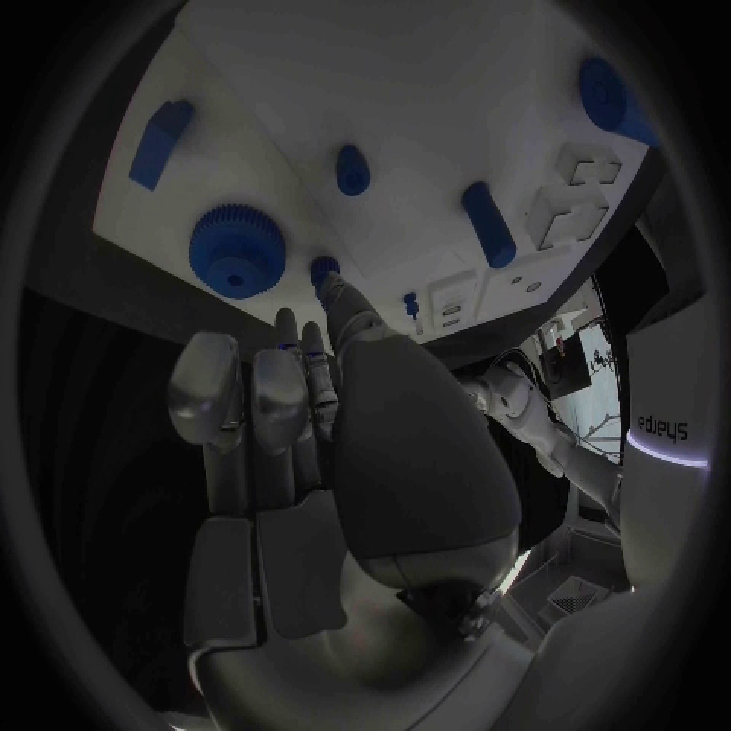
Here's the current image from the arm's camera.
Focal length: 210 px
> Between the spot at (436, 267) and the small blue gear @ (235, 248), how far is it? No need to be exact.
16 cm
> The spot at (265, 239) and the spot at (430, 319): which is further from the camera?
the spot at (430, 319)
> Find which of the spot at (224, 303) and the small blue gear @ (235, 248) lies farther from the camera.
the spot at (224, 303)
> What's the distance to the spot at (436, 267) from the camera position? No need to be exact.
17 cm
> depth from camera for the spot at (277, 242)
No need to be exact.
11 cm
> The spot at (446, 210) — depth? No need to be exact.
10 cm
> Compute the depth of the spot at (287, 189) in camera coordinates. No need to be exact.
9 cm
